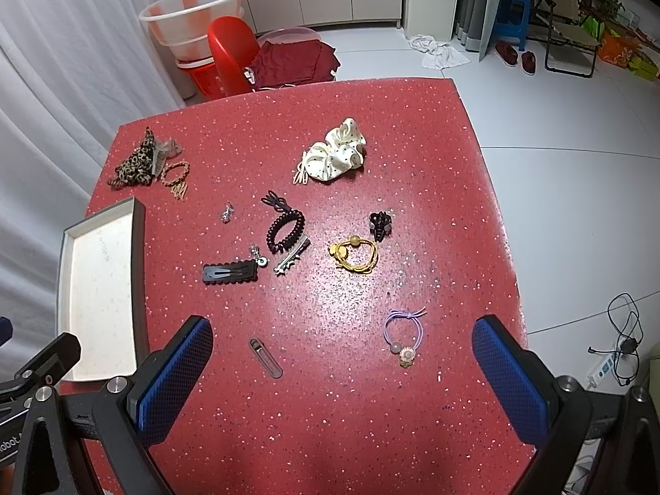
Input: If the robot picked up the shallow white tray at (x=100, y=274), which horizontal direction would it need to carry it to reach the white scrunchie at (x=325, y=161)?
Output: right
Input: Imagine someone sliding the shallow white tray at (x=100, y=274) over to the black hair clip at (x=378, y=220). Right or left, in the image?
Output: right
Input: in the picture, is the shallow white tray at (x=100, y=274) down or up relative to the white scrunchie at (x=325, y=161)?
Output: down
